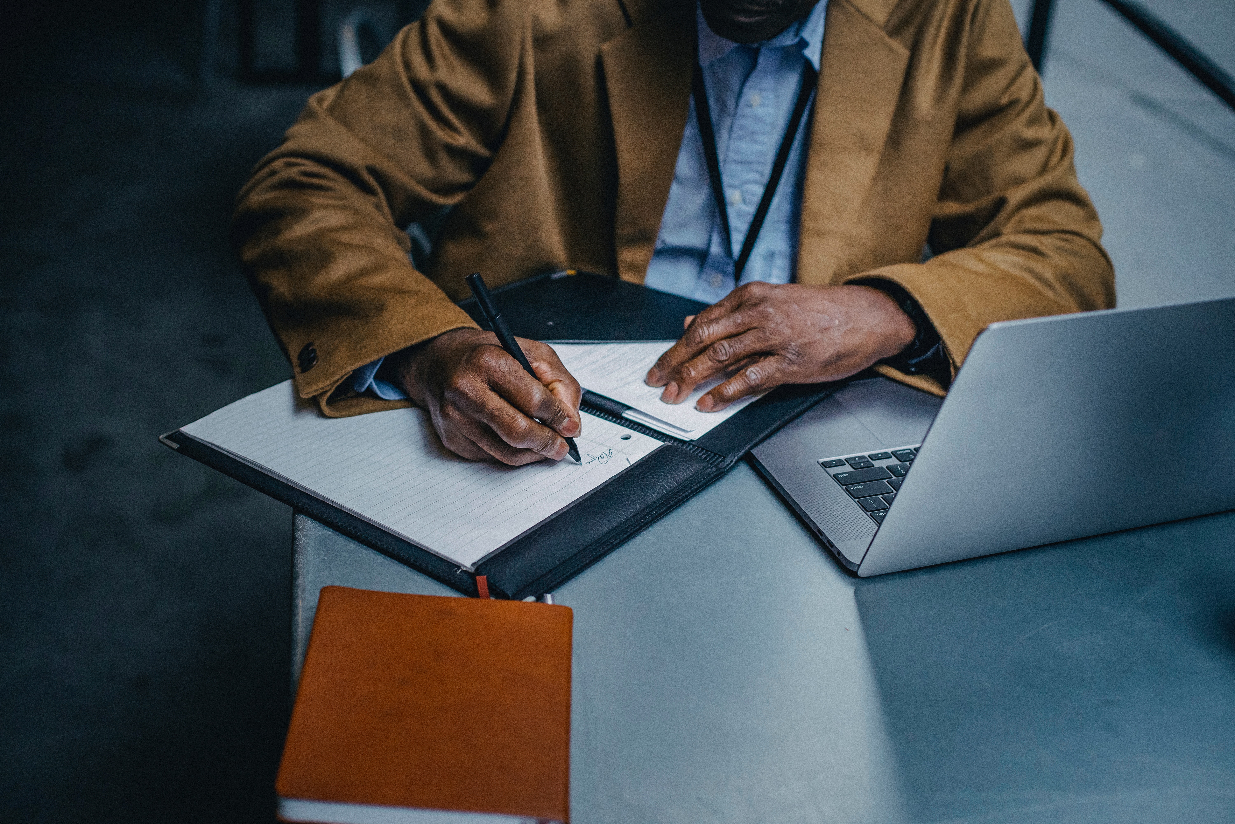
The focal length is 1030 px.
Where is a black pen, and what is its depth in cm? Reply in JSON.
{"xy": [506, 339], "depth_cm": 64.8}
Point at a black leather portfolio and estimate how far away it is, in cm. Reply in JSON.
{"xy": [610, 499], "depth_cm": 60.2}
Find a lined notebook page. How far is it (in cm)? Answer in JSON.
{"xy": [411, 469], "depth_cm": 62.0}
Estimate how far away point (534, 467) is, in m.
0.626
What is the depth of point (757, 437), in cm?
66.2
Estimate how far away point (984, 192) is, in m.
0.924
